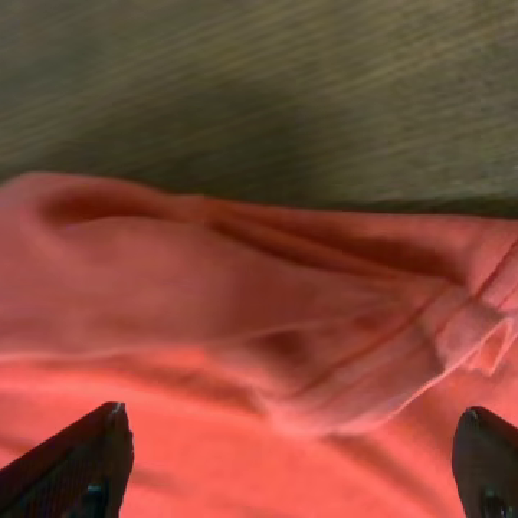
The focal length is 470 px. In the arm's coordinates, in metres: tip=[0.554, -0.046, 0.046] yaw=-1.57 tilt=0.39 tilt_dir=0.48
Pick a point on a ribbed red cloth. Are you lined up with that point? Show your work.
Ribbed red cloth: at (298, 335)
Where the gripper would land: (319, 367)
Gap right in the image: about -0.007 m
Gap up in the image: about 0.008 m
Image right, in the arm's axes = (cos(yaw), sin(yaw)) = (cos(-1.57), sin(-1.57)) = (0.001, -1.000)
Image up, in the arm's axes = (-sin(yaw), cos(yaw)) = (1.000, 0.001)
Move = gap right * image right + gap up * image up = -0.007 * (0.001, -1.000) + 0.008 * (1.000, 0.001) = (0.008, 0.007) m
New position = tip + move = (0.554, -0.046) + (0.008, 0.007) = (0.562, -0.039) m
Length of the move = sqrt(0.008^2 + 0.007^2) = 0.011 m
Lined up (within 0.02 m)? 0.011 < 0.02, so yes
